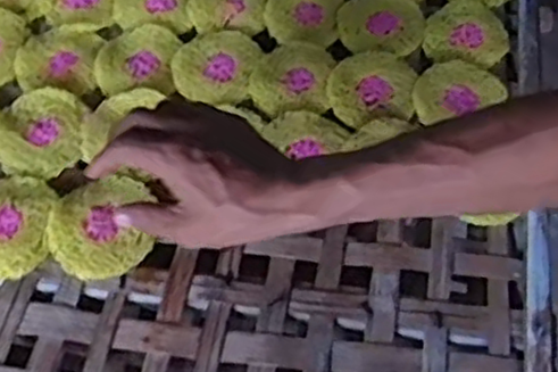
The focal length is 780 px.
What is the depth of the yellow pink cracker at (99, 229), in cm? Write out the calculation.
Edge pixels: (45, 240), (155, 240)
Actual span: about 8.2 cm
Apparent span = 155 - 45 = 110 px
Distance = focal length * actual span / apparent span = 780 * 8.2 / 110 = 58.1 cm
